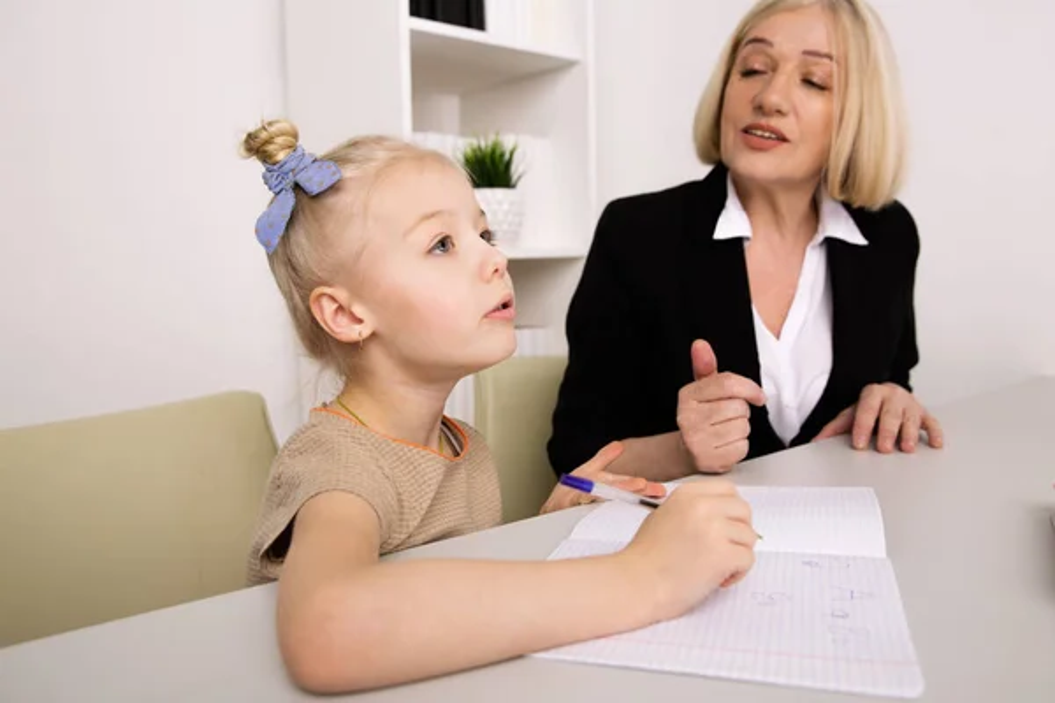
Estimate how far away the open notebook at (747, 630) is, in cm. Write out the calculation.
Edges: (550, 557), (898, 591)
Physical size ≈ 22.6 cm
Apparent size = √((898 - 550)² + (591 - 557)²) = 350 px
Focal length ≈ 910 px
Distance = focal length · physical size / apparent size = 910 · 22.6 / 350 = 58.8 cm
